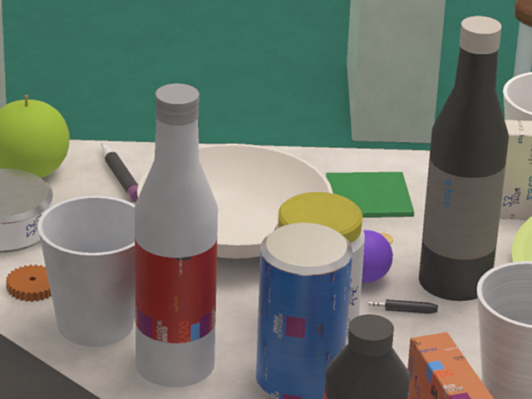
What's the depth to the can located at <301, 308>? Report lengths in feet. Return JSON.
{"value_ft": 4.3}

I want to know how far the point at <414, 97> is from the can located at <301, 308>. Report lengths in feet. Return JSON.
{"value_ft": 7.4}

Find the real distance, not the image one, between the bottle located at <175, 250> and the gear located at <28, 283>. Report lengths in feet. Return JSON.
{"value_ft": 0.7}

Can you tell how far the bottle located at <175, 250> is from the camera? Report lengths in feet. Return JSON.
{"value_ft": 4.3}

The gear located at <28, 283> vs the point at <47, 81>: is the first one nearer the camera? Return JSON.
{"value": true}

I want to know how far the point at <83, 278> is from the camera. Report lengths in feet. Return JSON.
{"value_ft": 4.5}

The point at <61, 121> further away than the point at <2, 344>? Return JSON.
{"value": true}

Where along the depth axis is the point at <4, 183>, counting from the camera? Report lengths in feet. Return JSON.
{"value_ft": 5.1}

